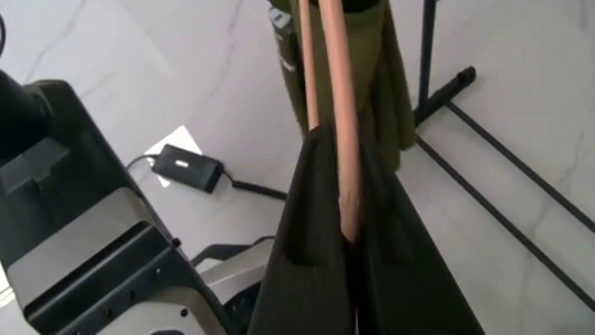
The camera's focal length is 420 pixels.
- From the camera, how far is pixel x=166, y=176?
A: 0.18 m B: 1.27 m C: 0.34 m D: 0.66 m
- B
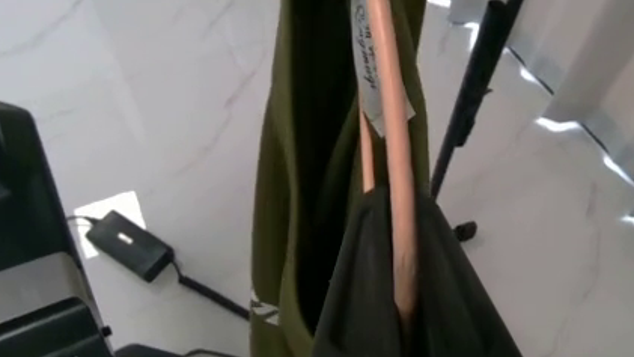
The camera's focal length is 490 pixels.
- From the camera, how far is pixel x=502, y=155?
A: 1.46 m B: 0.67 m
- A
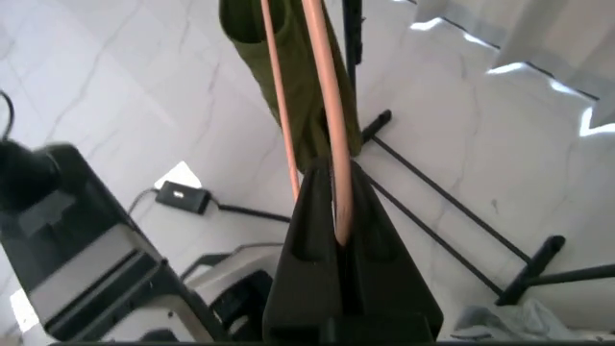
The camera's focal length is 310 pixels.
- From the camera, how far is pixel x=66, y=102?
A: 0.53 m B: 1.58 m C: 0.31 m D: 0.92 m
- B
